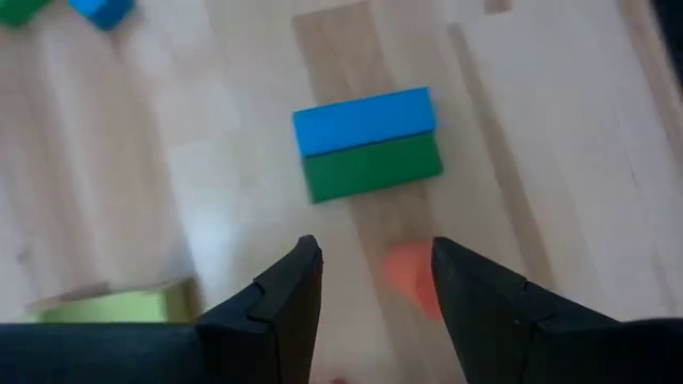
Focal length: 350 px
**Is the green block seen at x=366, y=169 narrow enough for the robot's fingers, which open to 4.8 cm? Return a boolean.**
true

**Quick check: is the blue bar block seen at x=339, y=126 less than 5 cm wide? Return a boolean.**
true

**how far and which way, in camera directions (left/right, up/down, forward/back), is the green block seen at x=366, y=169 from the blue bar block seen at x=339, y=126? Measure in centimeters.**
1.4 cm right, 2.2 cm down, 0.1 cm forward

